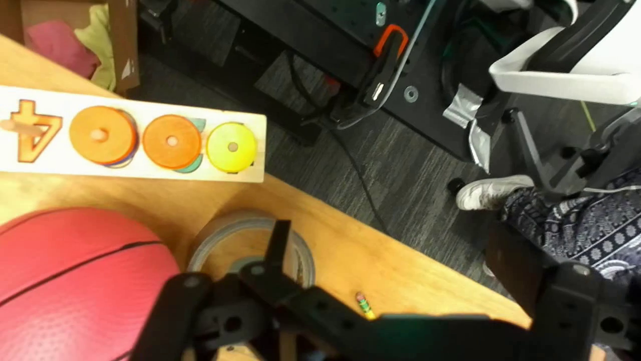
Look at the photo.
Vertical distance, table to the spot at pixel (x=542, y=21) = 26 mm
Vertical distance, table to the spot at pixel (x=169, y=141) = 33 mm
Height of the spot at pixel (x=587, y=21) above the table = 65 mm
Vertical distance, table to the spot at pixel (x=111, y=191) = 0 mm
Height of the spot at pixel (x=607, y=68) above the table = 70 mm
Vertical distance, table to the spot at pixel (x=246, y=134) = 21 mm
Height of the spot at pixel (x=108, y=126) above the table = 33 mm
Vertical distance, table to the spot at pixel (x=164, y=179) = 0 mm
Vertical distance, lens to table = 300 mm
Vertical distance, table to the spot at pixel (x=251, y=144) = 21 mm
